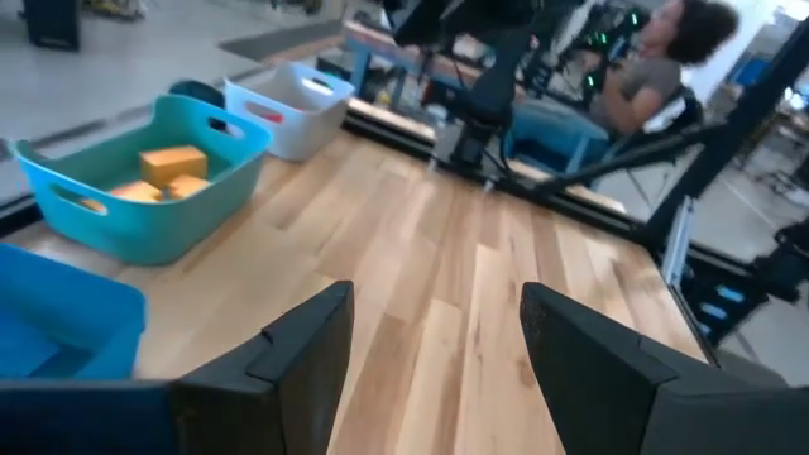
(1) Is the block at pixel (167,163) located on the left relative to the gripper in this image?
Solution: yes
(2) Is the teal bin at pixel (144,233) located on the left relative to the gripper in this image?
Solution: yes
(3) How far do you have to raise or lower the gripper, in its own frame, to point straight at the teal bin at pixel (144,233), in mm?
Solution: 58 mm down
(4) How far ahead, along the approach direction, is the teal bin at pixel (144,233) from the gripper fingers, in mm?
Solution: approximately 210 mm
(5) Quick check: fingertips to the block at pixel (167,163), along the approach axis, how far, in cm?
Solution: approximately 33.7 cm
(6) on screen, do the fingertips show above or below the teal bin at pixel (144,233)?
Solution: below
